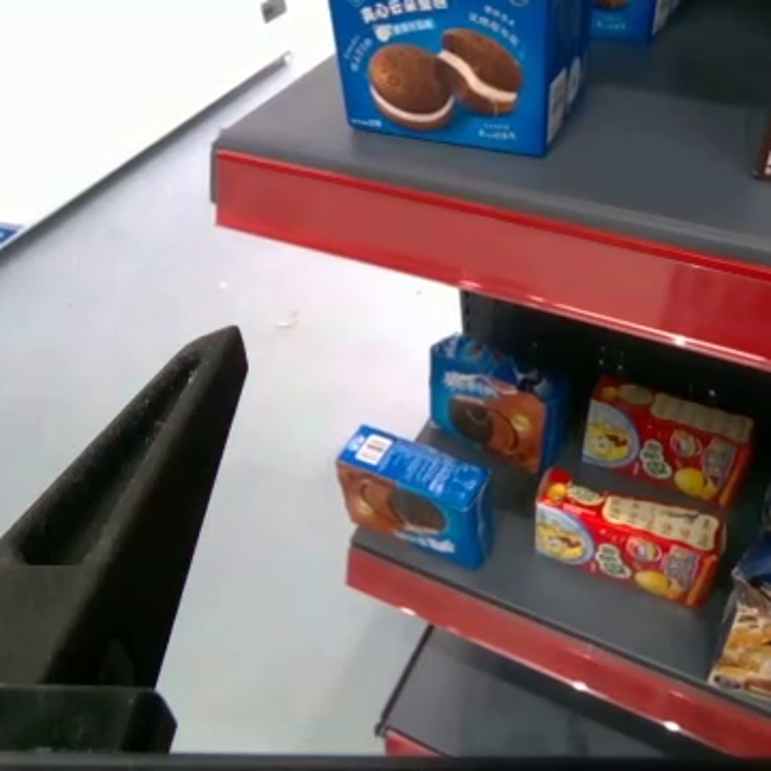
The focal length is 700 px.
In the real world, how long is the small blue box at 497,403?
5.6 inches
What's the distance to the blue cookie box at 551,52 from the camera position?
12.1 inches
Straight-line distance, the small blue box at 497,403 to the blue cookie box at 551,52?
15.4 inches
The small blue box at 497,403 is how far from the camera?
26.1 inches
